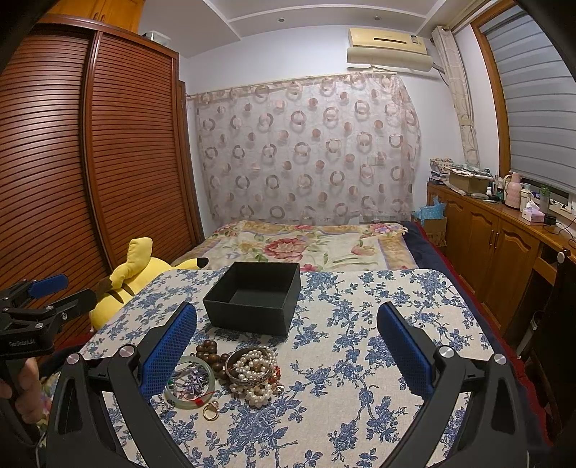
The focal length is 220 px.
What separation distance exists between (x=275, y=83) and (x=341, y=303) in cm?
223.7

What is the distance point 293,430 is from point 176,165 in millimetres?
1484

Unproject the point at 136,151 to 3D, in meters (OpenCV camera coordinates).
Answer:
(-0.784, -0.482, 0.893)

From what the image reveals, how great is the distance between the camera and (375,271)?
0.434 meters

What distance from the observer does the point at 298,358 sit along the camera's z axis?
0.266m

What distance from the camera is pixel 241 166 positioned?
2.177m

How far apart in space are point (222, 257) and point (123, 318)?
0.812 meters

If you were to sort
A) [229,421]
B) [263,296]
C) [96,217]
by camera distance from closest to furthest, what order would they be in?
[229,421]
[263,296]
[96,217]

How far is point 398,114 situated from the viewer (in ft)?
5.550

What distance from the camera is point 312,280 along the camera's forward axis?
43.9 cm

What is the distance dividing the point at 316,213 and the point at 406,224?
998 millimetres

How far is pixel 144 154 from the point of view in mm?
954

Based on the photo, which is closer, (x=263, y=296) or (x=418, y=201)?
(x=263, y=296)

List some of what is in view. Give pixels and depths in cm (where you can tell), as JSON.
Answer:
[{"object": "empty black box", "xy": [254, 299], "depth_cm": 39.7}, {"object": "pale green bangle", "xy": [190, 385]}, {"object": "gold ring", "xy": [211, 411]}]

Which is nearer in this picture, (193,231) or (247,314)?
(247,314)

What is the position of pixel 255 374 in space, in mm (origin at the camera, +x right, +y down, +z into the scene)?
(-36, 152, 224)

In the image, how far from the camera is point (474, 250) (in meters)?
1.143

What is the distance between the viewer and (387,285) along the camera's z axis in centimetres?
38.7
